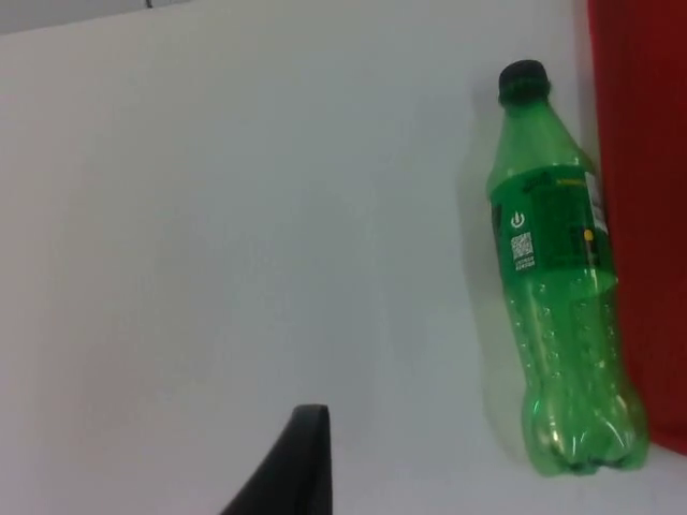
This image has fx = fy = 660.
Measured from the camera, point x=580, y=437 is 32.1 cm away.
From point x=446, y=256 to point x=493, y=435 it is 10.9 cm.
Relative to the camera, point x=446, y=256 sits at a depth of 40.5 cm.
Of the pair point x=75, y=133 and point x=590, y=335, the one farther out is point x=75, y=133.
